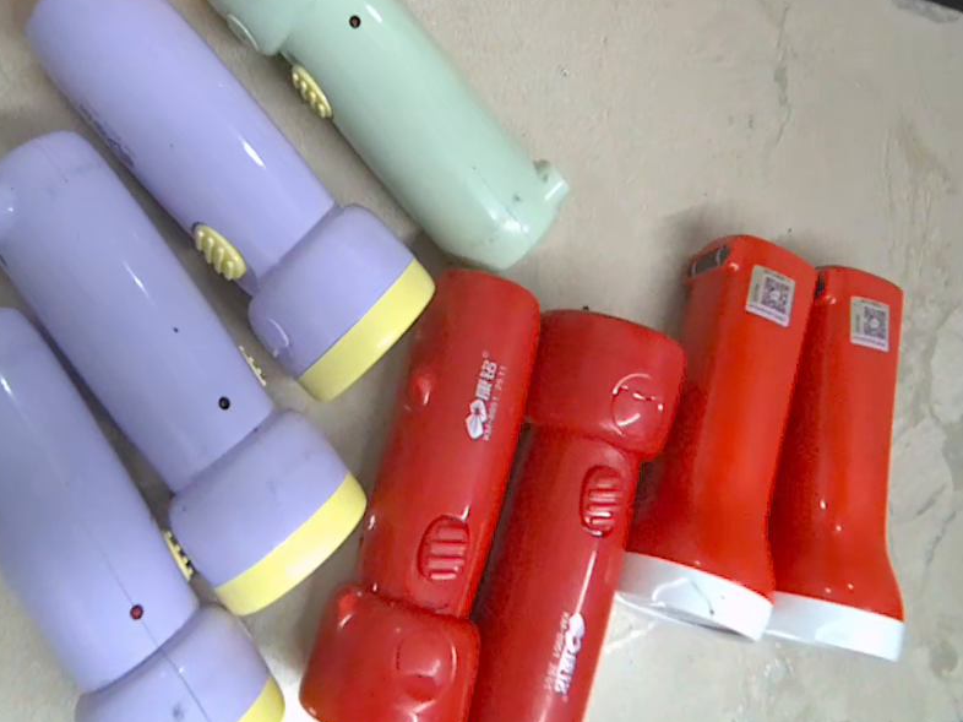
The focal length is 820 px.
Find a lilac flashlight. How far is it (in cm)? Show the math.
Pixel: (320, 264)
Opposite edges: (167, 212), (272, 122)
Size in the image = √((272 − 167)² + (212 − 122)²) = 138 px
Real size ≈ 3.5 cm
Distance = focal length × real size / size in the image = 820 × 3.5 / 138 = 20.8 cm
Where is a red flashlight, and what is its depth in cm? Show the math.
Pixel: (607, 381)
Opposite edges: (504, 531), (619, 558)
Size in the image = √((619 − 504)² + (558 − 531)²) = 118 px
Real size ≈ 3.2 cm
Distance = focal length × real size / size in the image = 820 × 3.2 / 118 = 22.2 cm
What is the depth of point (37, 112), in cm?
22.8
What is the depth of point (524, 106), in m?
0.270
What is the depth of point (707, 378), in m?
0.251
